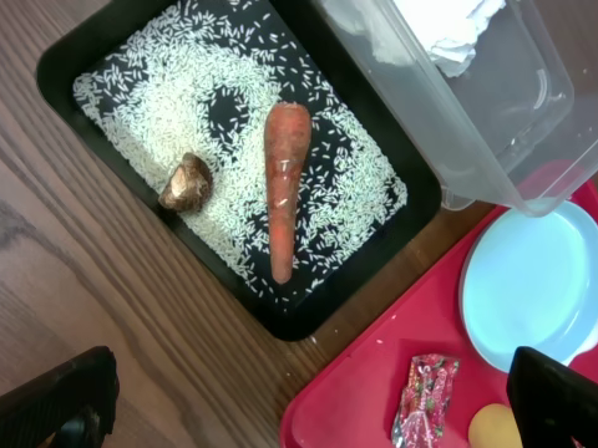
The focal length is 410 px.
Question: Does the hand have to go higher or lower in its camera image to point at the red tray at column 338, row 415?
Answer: down

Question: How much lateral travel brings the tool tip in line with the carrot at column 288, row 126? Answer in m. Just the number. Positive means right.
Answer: -0.020

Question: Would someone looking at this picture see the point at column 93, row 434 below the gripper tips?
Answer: yes

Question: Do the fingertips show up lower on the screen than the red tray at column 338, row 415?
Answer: no

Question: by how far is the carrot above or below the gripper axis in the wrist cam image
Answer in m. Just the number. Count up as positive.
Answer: +0.005

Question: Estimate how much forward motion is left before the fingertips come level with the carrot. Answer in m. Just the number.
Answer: 0.234

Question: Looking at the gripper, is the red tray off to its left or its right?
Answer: right

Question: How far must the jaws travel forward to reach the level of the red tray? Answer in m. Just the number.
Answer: 0.194

